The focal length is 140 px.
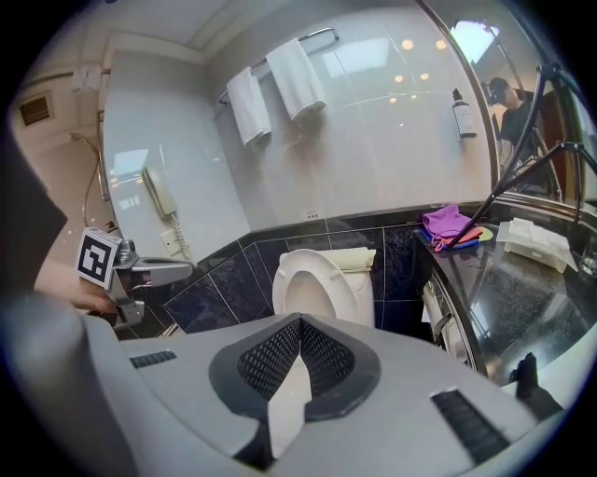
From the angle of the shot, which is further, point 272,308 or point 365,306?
point 272,308

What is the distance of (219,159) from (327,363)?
893 millimetres

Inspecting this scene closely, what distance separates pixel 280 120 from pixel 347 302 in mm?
752

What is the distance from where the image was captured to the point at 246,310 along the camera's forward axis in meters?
0.736

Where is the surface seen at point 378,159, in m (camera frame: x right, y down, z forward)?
(0.279, -0.293, 0.414)

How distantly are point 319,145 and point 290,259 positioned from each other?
45.0 cm

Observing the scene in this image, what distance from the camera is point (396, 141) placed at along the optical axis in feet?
1.179

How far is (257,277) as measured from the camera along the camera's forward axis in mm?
842

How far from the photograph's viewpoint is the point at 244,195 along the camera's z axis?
721 millimetres

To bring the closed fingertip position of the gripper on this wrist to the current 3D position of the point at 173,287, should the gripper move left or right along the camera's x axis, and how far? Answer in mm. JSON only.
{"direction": "left", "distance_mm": 476}

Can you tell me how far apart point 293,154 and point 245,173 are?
0.285m

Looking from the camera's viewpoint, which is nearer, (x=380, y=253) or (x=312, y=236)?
(x=380, y=253)

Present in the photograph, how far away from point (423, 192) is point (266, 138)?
2.206 ft

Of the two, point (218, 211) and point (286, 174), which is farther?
point (218, 211)

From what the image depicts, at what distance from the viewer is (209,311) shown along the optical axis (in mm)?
546

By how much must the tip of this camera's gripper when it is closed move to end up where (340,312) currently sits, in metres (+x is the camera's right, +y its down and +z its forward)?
(0.144, 0.173, 0.315)

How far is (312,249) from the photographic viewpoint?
691mm

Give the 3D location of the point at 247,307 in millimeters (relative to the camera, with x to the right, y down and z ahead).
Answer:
(-293, 373, 744)

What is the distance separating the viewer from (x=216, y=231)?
62.7cm

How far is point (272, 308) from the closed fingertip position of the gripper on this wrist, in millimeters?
940

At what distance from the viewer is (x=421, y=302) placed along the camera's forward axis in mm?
552

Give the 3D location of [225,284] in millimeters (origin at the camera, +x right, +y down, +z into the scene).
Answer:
(-365, 207, 641)

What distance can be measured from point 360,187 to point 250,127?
487 millimetres

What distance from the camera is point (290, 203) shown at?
24.90 inches

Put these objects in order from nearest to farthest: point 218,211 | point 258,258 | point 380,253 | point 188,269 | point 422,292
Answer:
point 188,269, point 422,292, point 380,253, point 218,211, point 258,258

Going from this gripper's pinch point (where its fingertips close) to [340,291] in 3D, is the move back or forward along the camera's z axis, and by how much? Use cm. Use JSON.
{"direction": "forward", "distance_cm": 32.8}

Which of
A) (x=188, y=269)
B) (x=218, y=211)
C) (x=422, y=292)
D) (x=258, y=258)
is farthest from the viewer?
(x=258, y=258)
